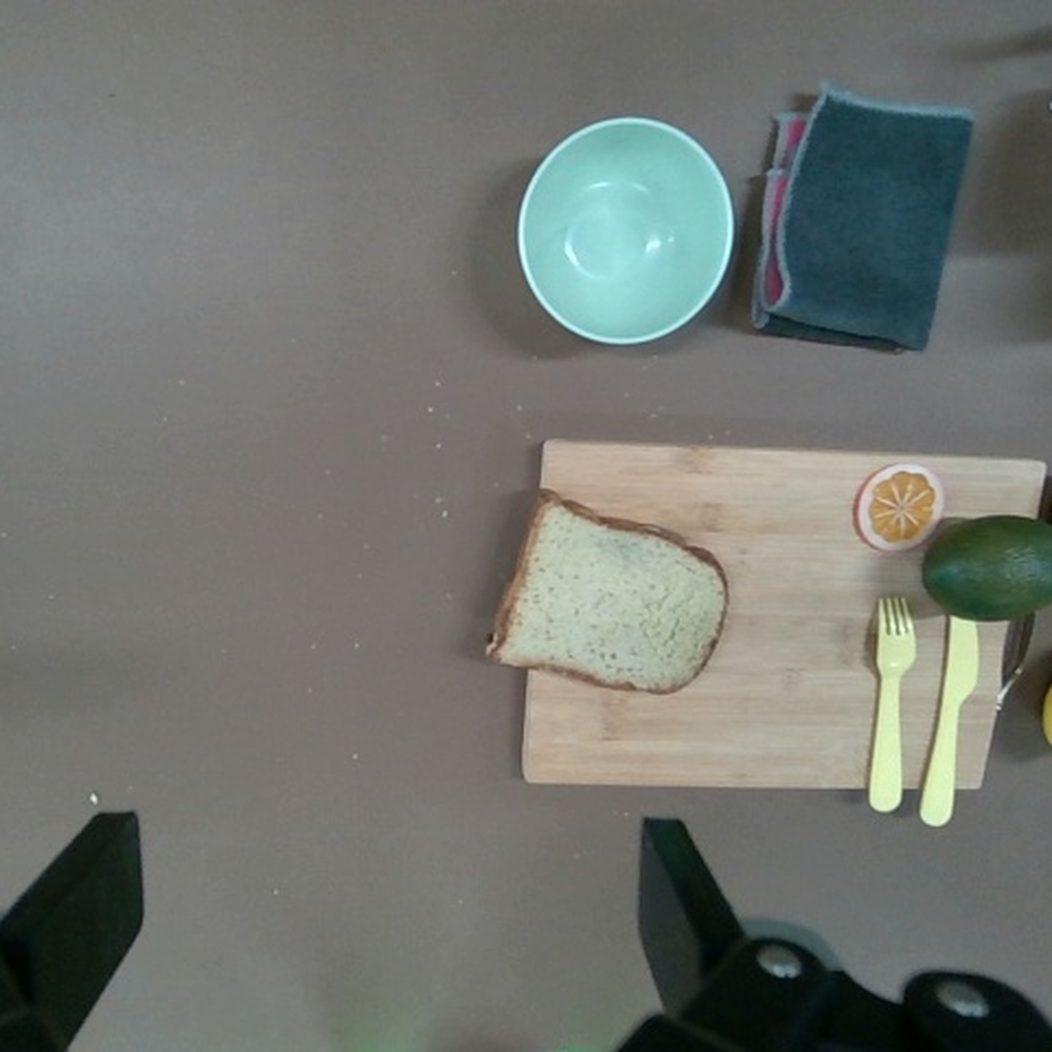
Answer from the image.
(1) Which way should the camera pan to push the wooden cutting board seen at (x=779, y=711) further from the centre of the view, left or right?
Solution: left
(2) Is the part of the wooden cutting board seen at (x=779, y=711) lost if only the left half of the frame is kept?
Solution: yes
